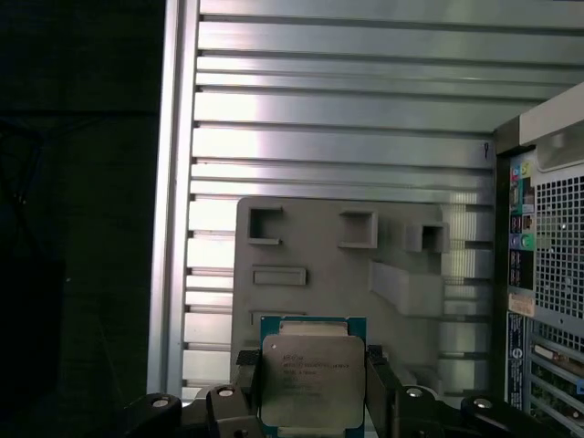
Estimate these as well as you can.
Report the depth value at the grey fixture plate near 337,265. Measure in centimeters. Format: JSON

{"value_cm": 38.1}

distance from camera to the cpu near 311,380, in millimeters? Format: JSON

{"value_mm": 148}

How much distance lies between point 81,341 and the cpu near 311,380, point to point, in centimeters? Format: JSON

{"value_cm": 132.0}

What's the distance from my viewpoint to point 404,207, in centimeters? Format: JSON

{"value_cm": 38.4}

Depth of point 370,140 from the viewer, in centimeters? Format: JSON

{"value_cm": 39.3}

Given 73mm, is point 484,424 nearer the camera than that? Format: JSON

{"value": false}

